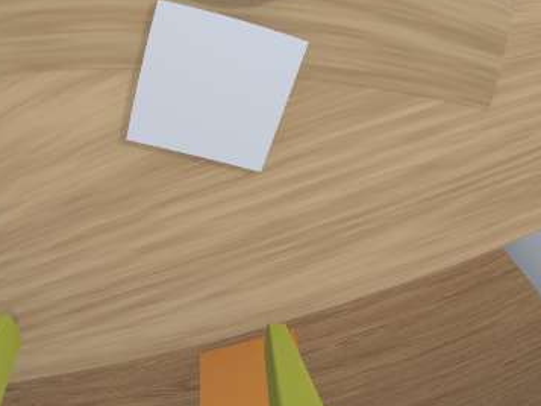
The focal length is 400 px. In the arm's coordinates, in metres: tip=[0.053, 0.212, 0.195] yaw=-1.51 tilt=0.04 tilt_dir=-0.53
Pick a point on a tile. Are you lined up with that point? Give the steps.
Tile: pixel (212, 85)
Where the gripper would land: (166, 162)
Gap right in the image ≈ 0.023 m
Gap up in the image ≈ 0.040 m
Image right, in the arm's axes = (cos(yaw), sin(yaw)) = (cos(-1.51), sin(-1.51)) = (0.061, -0.998)
Image up, in the arm's axes = (-sin(yaw), cos(yaw)) = (0.998, 0.061)
Move = gap right × image right + gap up × image up = 0.023 × (0.061, -0.998) + 0.040 × (0.998, 0.061) = (0.041, -0.021) m
Target = tip + move = (0.053, 0.212) + (0.041, -0.021) = (0.094, 0.191) m
Distance to move = √(0.041² + (-0.021)²) = 0.046 m
Lined up (within 0.02 m)? 0.046 ≥ 0.02, so no
